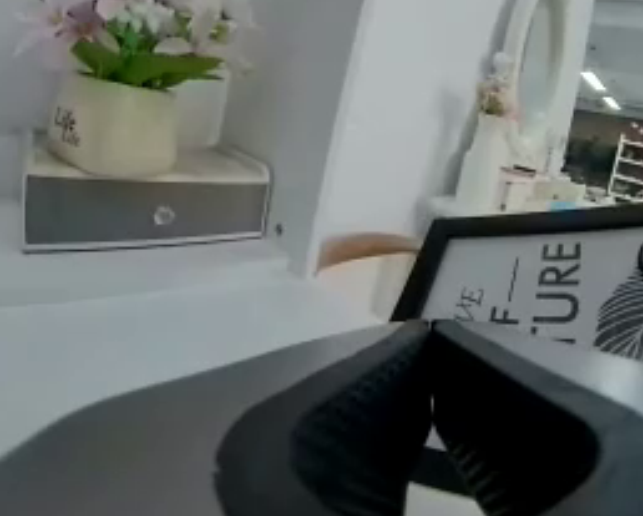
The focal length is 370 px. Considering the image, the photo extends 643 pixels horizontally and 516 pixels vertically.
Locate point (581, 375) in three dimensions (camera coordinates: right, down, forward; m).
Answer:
(0.054, 0.029, 0.072)

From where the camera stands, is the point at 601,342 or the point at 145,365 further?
the point at 145,365

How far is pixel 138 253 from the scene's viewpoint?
36.2cm

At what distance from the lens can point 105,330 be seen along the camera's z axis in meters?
0.281

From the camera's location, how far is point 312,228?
39.2 centimetres

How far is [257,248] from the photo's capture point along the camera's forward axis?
16.84 inches

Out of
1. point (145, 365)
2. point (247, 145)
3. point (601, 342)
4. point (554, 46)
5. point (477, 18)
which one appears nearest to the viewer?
point (601, 342)

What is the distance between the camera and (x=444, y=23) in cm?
71.1

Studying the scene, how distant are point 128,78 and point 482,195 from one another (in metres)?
0.771

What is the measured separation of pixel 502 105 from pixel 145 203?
29.37 inches

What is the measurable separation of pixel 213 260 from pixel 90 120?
16.8 centimetres

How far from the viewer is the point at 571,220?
17.4cm

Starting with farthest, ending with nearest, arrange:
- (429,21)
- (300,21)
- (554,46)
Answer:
(554,46), (429,21), (300,21)

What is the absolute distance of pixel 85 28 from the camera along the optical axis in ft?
0.795

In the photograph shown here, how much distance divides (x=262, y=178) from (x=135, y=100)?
161mm

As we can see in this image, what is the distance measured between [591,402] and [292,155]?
1.227 feet

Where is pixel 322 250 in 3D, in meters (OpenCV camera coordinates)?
(0.002, -0.013, 0.694)

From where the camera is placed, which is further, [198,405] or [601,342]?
[601,342]

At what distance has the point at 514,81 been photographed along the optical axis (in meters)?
0.855

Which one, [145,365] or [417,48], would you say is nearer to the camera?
[145,365]

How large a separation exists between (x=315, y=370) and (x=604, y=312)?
0.436 ft

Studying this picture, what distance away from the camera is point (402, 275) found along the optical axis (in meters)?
0.943

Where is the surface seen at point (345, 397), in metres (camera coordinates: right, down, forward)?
(0.004, 0.031, 0.085)
